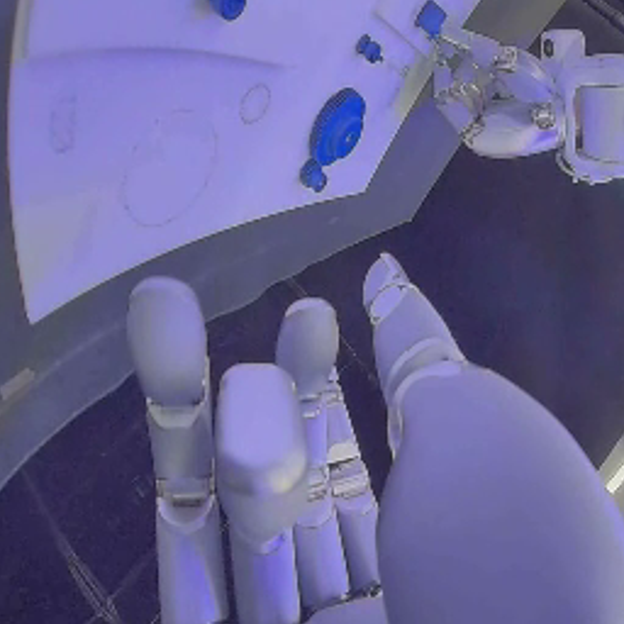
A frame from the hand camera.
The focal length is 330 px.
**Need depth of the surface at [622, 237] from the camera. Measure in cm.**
62.6 centimetres or so.

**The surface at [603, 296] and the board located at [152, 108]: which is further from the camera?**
The farther one is the surface at [603, 296].

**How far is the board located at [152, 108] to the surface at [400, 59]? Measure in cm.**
Roughly 23.9 centimetres.

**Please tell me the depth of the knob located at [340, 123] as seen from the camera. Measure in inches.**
I'd say 10.8 inches.

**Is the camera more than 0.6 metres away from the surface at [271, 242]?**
no

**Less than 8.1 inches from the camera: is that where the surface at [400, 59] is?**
no

